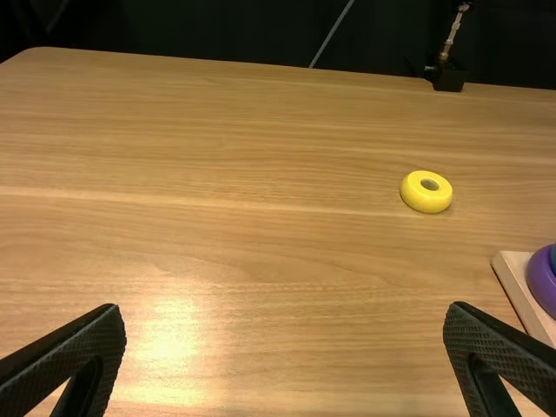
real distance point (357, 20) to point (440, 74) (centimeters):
17.4
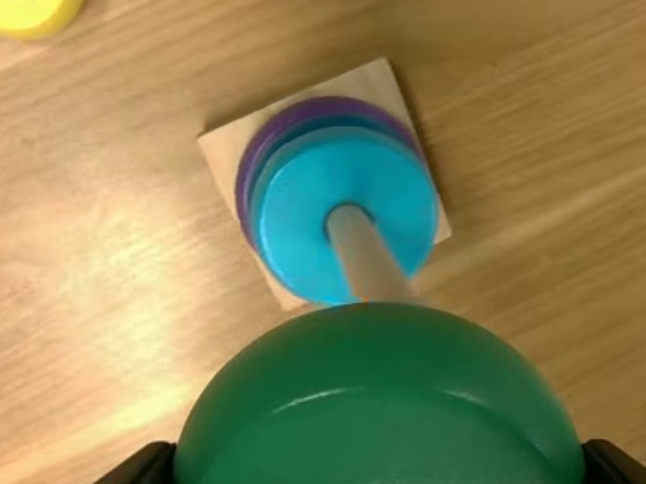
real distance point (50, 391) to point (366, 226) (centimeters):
19.4
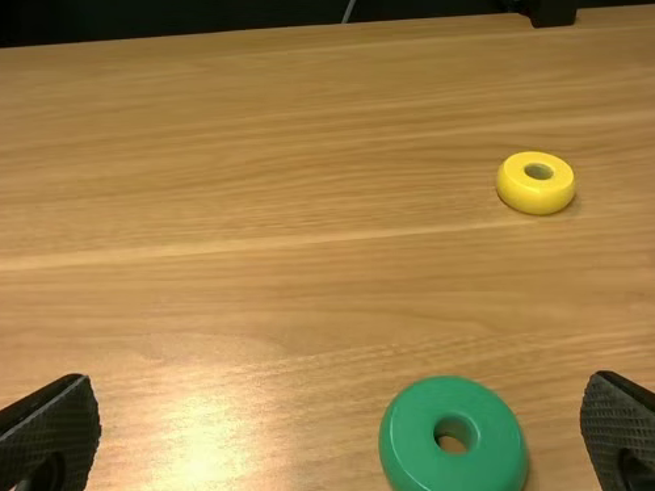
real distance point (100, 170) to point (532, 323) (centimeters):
31.3
